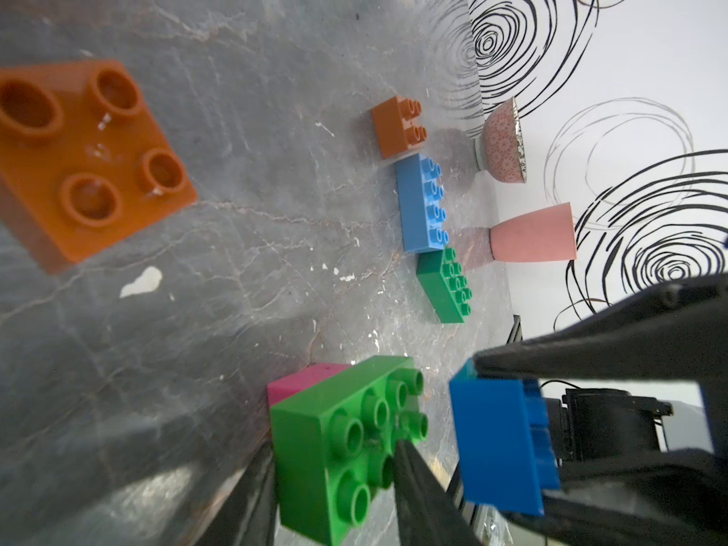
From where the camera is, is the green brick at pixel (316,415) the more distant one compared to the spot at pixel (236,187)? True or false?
False.

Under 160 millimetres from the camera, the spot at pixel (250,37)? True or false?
True.

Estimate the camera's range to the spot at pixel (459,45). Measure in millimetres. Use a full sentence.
In camera coordinates, the spot at pixel (459,45) has a depth of 485 millimetres.

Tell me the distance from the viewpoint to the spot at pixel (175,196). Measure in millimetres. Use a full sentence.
Along the camera's viewing axis, the spot at pixel (175,196) is 69 millimetres out.

